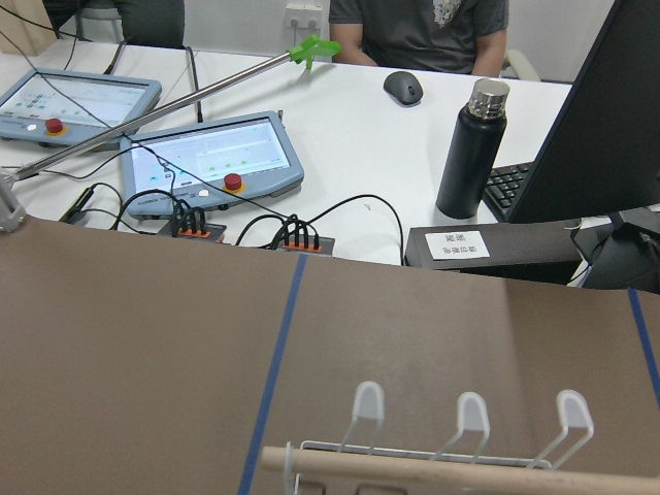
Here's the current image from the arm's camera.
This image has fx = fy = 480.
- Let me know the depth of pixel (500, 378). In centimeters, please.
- 49.7 cm, roughly.
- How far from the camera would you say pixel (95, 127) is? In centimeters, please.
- The camera is 89.7 cm from pixel (95, 127).
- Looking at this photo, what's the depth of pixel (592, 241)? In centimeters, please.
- It's 75.8 cm away.
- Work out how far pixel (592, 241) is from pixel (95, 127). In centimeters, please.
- Around 89.8 cm, point to point.
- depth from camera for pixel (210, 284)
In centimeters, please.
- Close to 57.0 cm.
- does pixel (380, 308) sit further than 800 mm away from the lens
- No.
